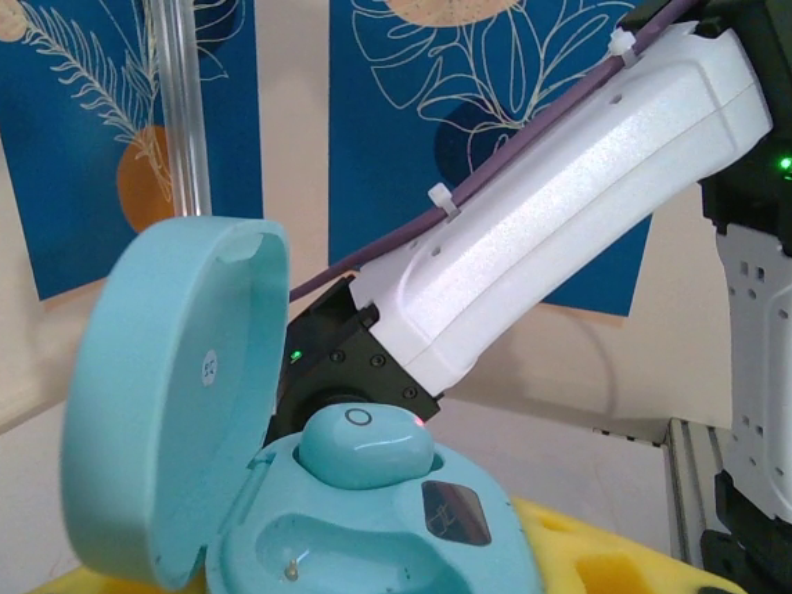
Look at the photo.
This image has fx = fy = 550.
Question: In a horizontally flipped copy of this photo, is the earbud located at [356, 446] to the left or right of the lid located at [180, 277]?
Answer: Left.

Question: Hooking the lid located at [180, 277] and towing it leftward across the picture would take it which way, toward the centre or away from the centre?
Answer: Away from the centre.

